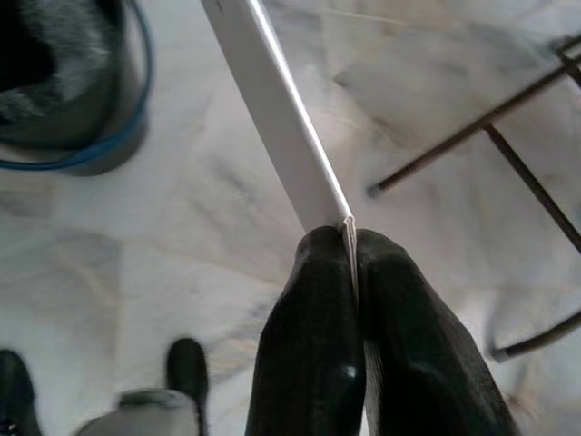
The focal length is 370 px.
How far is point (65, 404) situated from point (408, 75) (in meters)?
0.934

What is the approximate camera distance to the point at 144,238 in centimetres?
67.3

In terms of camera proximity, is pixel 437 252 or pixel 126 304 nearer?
pixel 126 304

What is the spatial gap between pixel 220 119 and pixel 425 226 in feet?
1.624

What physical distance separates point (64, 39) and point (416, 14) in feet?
2.432

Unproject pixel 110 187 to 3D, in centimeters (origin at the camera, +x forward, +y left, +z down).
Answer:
(68.4, 33.2, -5.1)

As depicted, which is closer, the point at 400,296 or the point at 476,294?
the point at 400,296

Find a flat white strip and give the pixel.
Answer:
[273,109]

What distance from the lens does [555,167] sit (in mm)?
850

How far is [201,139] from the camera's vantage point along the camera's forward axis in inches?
28.24

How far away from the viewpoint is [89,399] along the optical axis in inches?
24.45

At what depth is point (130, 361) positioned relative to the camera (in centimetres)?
63.7

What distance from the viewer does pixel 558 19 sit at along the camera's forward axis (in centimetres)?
89.6

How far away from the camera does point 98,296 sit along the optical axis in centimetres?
64.7

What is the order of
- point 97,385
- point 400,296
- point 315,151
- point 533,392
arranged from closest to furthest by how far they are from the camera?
point 400,296, point 315,151, point 97,385, point 533,392

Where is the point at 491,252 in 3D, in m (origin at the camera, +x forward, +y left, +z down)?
(0.834, -0.457, 0.086)

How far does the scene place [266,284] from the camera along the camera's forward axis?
0.691 meters

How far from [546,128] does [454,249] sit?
0.361 m
